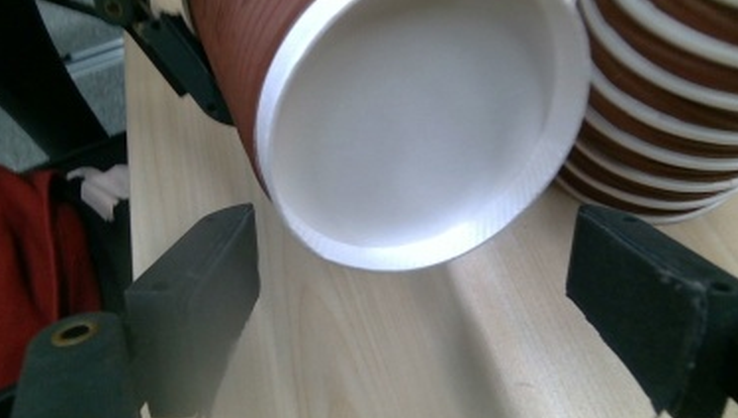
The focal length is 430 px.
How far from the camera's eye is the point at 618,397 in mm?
144

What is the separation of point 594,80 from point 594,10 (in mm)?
20

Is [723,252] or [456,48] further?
[723,252]

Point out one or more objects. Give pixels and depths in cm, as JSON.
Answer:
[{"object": "red sleeve", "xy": [6, 270], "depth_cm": 21.0}]

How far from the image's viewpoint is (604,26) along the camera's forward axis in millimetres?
123

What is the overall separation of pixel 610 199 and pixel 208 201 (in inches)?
6.62

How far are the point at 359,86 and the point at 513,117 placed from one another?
0.028 metres

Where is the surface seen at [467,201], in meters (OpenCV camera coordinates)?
(0.018, -0.001, 0.079)

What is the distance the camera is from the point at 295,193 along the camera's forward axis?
6.5cm

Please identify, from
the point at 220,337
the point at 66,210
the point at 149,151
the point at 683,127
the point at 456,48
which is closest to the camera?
the point at 456,48

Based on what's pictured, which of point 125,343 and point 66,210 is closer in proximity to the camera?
point 125,343

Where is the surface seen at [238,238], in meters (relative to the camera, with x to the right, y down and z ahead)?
(-0.030, 0.007, 0.098)

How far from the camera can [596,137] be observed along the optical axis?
0.146m

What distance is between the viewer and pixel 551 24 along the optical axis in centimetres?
6.1

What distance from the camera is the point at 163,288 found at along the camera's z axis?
0.254 feet

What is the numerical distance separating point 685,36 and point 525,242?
9.0cm

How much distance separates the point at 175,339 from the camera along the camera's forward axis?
0.250 feet

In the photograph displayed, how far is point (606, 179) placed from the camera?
156mm
